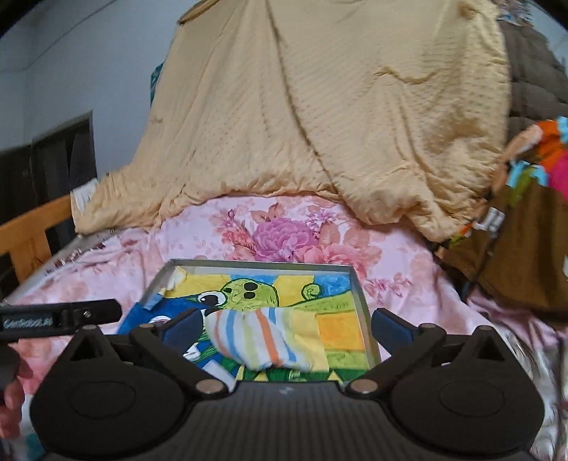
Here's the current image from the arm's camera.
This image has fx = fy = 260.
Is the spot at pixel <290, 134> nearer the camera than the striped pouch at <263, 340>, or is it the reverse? The striped pouch at <263, 340>.
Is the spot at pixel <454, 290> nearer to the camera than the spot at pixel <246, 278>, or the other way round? The spot at pixel <454, 290>.
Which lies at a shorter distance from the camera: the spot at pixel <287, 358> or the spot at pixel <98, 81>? The spot at pixel <287, 358>.
